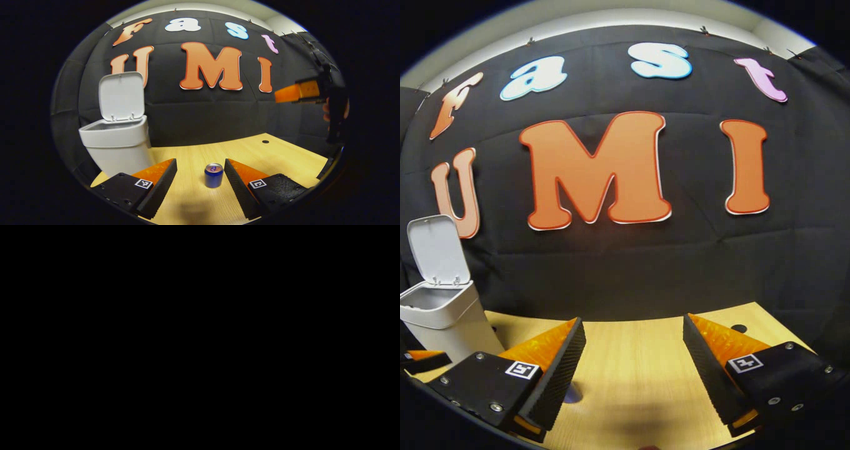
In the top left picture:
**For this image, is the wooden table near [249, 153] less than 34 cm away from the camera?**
No.

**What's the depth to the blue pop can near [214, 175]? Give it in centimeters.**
Approximately 26.0 cm.

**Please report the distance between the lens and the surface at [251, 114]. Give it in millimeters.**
It's 647 mm away.

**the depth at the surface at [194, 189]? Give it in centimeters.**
It's 29.2 cm away.

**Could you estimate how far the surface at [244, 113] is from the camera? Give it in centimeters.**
I'd say 63.3 cm.

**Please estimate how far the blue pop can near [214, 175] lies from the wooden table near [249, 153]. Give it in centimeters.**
That's roughly 35.6 cm.

